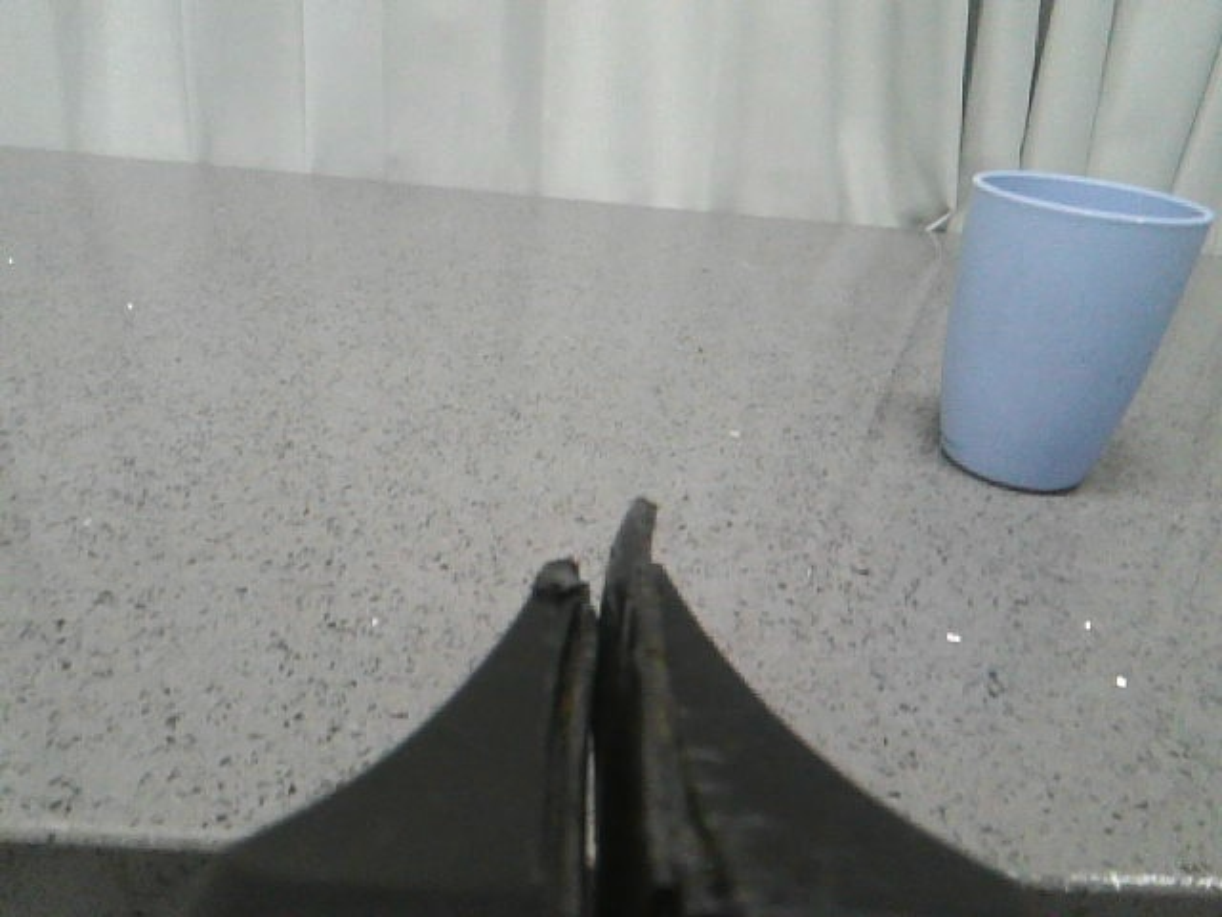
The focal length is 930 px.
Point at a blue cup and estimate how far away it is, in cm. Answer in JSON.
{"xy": [1075, 266], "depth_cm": 31.0}
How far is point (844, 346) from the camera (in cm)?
49.6
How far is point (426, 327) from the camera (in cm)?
46.5
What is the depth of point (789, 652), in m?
0.254
